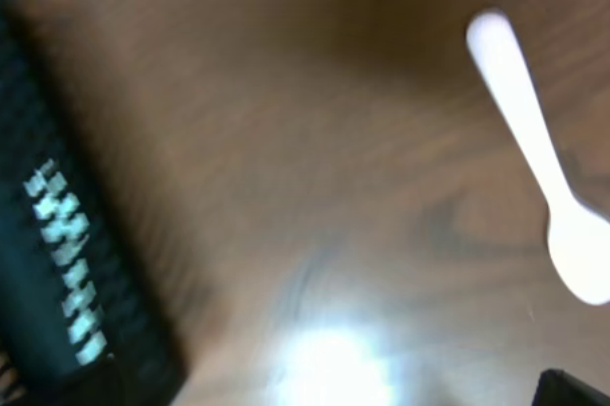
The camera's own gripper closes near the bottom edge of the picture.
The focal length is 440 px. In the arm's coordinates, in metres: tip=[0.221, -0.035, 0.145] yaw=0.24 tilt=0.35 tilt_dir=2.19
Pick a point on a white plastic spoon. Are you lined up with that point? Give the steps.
White plastic spoon: at (586, 248)
Going straight down, the gripper lands at: (365, 271)
Error right in the image ≈ 0.117 m
Error up in the image ≈ 0.016 m
Image right, in the arm's axes = (cos(yaw), sin(yaw)) = (cos(0.24), sin(0.24)) = (0.971, 0.238)
Image up, in the arm's axes = (-sin(yaw), cos(yaw)) = (-0.238, 0.971)
Move = error right · image right + error up · image up = 0.117 · (0.971, 0.238) + 0.016 · (-0.238, 0.971) = (0.110, 0.043) m
Target = tip + move = (0.221, -0.035) + (0.110, 0.043) = (0.331, 0.008) m
Length of the move = √(0.110² + 0.043²) = 0.118 m
Lined up (within 0.02 m)? 0.118 ≥ 0.02, so no
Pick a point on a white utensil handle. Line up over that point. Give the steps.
White utensil handle: at (494, 46)
Going straight down, the gripper lands at: (365, 271)
Error right in the image ≈ 0.065 m
Error up in the image ≈ 0.120 m
Image right, in the arm's axes = (cos(yaw), sin(yaw)) = (cos(0.24), sin(0.24)) = (0.971, 0.238)
Image up, in the arm's axes = (-sin(yaw), cos(yaw)) = (-0.238, 0.971)
Move = error right · image right + error up · image up = 0.065 · (0.971, 0.238) + 0.120 · (-0.238, 0.971) = (0.035, 0.132) m
Target = tip + move = (0.221, -0.035) + (0.035, 0.132) = (0.256, 0.097) m
Length of the move = √(0.035² + 0.132²) = 0.137 m
Lined up before moving (within 0.02 m)? 0.137 ≥ 0.02, so no
